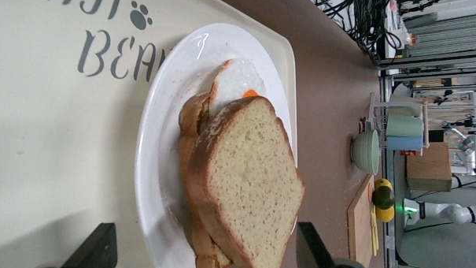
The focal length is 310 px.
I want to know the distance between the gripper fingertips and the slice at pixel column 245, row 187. I estimate 6.2 cm.
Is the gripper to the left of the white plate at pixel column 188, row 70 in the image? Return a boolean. false
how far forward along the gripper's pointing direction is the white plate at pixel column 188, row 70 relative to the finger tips That'd be 7.5 cm.
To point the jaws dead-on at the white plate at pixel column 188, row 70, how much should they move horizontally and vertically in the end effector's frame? You'd move 1.9 cm to the left and 8.8 cm up.
